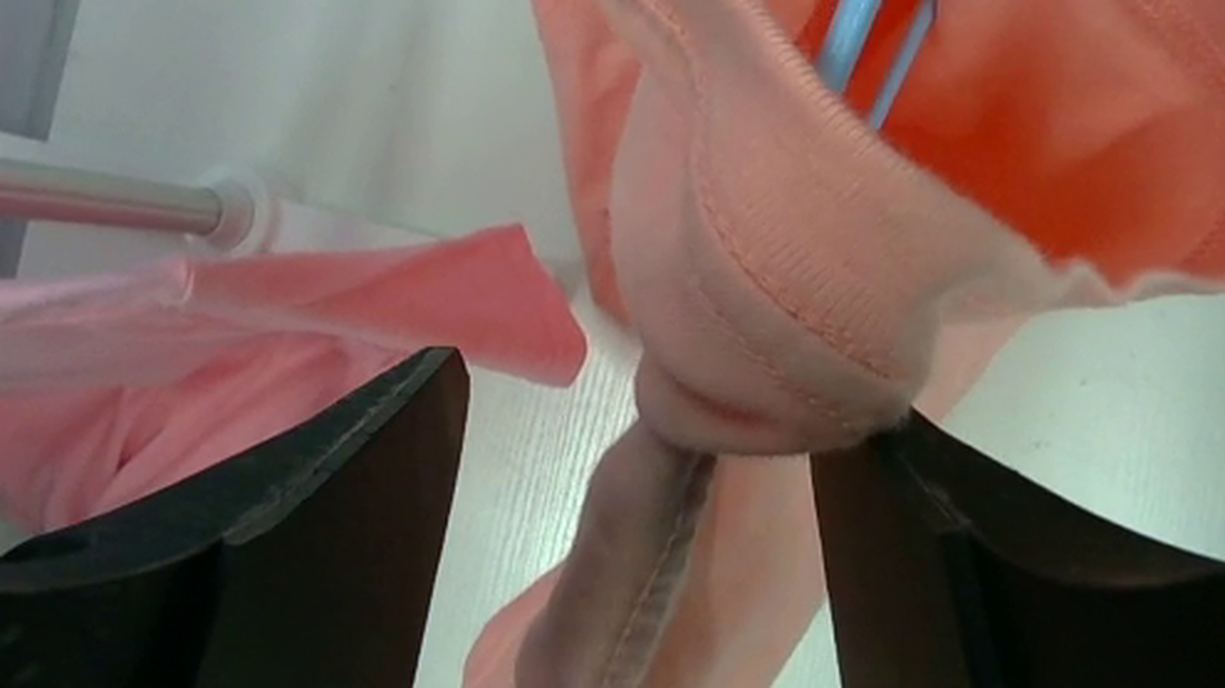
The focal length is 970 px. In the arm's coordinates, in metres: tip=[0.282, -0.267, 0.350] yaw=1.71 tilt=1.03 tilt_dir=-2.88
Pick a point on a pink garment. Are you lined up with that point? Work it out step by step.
Pink garment: at (1112, 124)
Going straight down, the gripper lands at: (785, 391)
Gap right in the picture ≈ 0.079 m
Gap up in the picture ≈ 0.043 m
Picture right, in the arm's axes = (cos(yaw), sin(yaw)) = (cos(1.71), sin(1.71)) = (-0.139, 0.990)
Picture up, in the arm's axes = (-sin(yaw), cos(yaw)) = (-0.990, -0.139)
Move = gap right * picture right + gap up * picture up = 0.079 * (-0.139, 0.990) + 0.043 * (-0.990, -0.139) = (-0.054, 0.072) m
Goal = tip + move = (0.282, -0.267) + (-0.054, 0.072) = (0.228, -0.195) m
Distance to move = sqrt((-0.054)^2 + 0.072^2) = 0.090 m
Lined up (within 0.02 m)? 0.090 >= 0.02, so no
